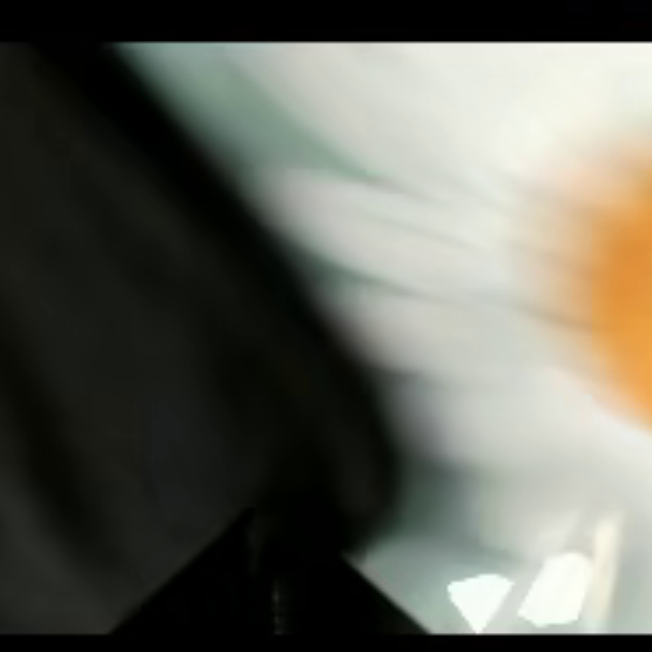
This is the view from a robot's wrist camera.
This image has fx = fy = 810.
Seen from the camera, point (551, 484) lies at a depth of 0.14 metres.
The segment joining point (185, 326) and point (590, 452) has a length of 0.08 metres.
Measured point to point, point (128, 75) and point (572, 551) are 0.12 metres apart.
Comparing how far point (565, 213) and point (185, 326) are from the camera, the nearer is point (565, 213).
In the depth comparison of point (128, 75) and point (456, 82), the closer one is point (456, 82).
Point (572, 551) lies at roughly 0.15 metres from the camera.
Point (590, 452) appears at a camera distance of 0.14 metres.
